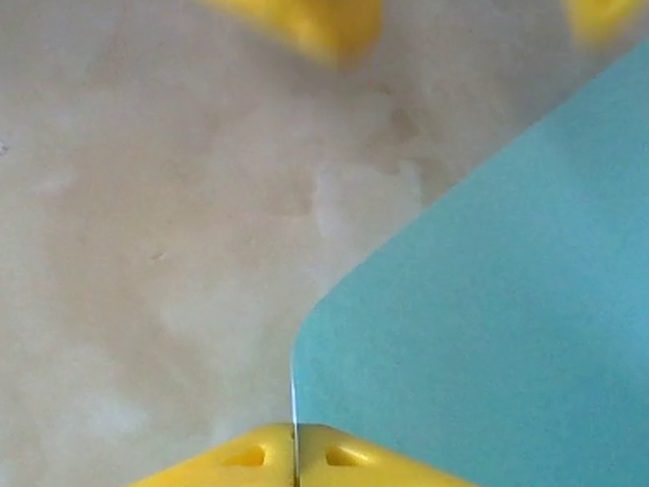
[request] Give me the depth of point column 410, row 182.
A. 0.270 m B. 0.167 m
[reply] B.
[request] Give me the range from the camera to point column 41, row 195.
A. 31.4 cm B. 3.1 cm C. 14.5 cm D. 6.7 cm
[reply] C.
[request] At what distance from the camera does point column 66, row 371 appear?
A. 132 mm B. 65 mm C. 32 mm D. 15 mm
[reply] A.
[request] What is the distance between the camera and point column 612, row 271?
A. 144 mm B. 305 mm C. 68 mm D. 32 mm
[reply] A.
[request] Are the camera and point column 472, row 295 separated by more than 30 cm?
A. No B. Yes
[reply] A.
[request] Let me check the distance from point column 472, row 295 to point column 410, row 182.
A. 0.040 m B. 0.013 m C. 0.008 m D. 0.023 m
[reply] A.
